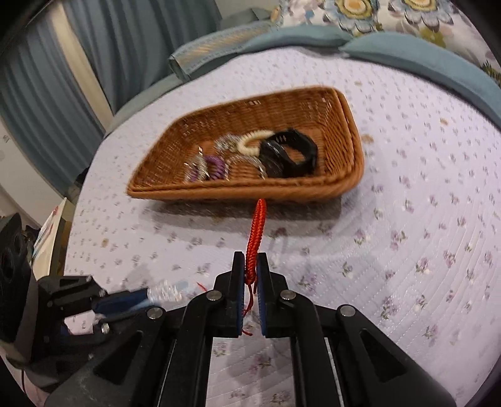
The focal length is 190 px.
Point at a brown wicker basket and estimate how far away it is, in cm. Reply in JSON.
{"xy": [319, 112], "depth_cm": 23.5}
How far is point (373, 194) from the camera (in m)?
0.17
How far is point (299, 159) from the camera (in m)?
0.21
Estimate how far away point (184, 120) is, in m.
0.31
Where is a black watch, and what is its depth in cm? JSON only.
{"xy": [279, 166], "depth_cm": 18.0}
